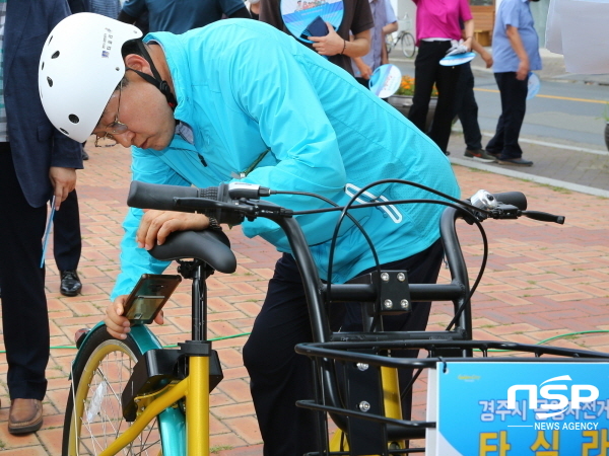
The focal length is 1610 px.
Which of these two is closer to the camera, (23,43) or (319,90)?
(319,90)

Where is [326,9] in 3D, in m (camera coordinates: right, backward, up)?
(0.14, -10.68, 1.45)

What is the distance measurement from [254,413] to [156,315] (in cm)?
258

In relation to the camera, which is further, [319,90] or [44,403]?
[44,403]

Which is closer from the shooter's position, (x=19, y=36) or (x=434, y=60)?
(x=19, y=36)

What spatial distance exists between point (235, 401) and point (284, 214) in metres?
4.00

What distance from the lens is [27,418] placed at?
644cm

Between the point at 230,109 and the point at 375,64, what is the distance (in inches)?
477

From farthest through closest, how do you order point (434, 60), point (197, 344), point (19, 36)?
1. point (434, 60)
2. point (19, 36)
3. point (197, 344)

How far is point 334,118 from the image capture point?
4245 millimetres

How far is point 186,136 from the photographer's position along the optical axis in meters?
4.21

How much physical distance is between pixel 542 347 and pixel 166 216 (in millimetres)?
1059

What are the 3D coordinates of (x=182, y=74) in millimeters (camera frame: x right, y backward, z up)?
(-310, -4085, 390)

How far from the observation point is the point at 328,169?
3.58 metres

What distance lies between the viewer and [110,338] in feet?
14.5

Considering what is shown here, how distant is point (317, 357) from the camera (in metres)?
2.68

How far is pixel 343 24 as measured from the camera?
457 inches

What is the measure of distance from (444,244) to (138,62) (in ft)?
3.25

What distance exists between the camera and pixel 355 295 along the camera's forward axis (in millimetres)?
3118

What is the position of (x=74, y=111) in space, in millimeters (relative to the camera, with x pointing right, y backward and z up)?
(-560, -3921, 283)

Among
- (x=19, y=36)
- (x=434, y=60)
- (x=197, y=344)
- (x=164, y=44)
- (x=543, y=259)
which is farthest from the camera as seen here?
(x=434, y=60)

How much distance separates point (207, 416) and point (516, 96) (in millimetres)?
13849

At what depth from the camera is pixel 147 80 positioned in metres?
4.08
